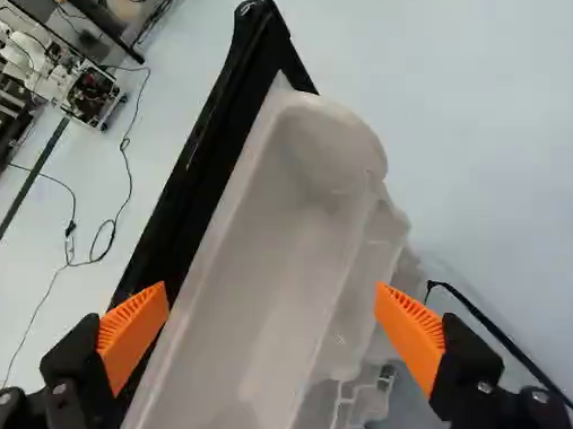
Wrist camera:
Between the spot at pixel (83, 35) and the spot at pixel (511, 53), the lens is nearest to the spot at pixel (511, 53).
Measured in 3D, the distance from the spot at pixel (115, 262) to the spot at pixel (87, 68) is one hundred seventy-nine centimetres.
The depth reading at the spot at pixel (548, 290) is sixty-seven centimetres.
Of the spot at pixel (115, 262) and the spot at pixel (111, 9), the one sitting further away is the spot at pixel (111, 9).
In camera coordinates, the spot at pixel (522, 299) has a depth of sixty-eight centimetres.
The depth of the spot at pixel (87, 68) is two hundred twenty-five centimetres.
